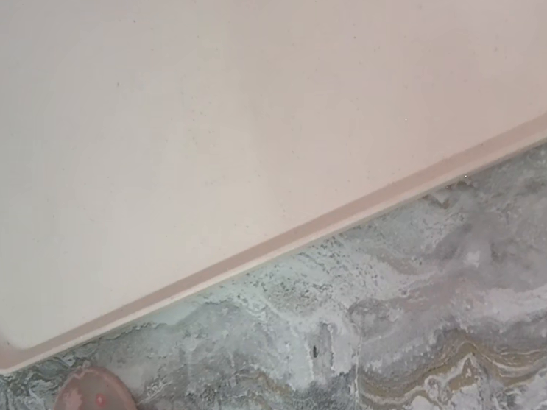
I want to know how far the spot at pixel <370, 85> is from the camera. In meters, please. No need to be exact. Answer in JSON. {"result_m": 0.21}
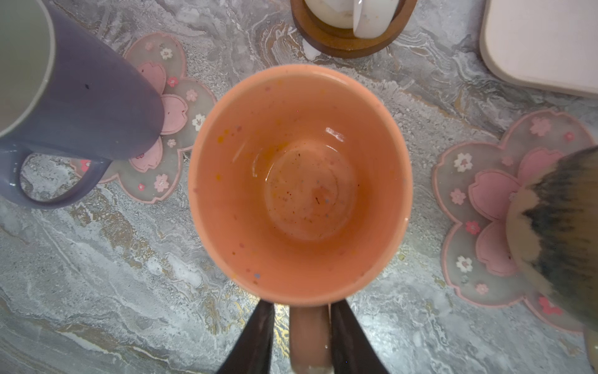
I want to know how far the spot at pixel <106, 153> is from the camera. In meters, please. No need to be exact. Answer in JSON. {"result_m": 0.17}
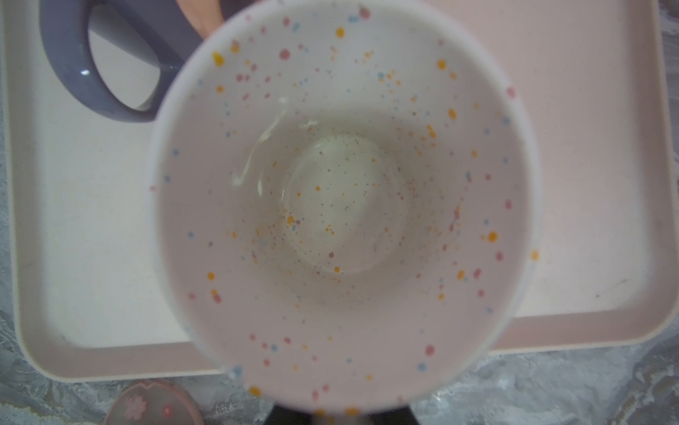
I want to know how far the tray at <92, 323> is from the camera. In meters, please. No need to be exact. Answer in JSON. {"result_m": 0.15}
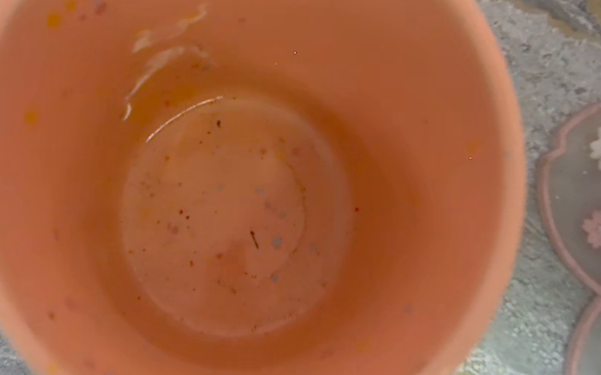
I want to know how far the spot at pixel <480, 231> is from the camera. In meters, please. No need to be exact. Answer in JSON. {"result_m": 0.08}
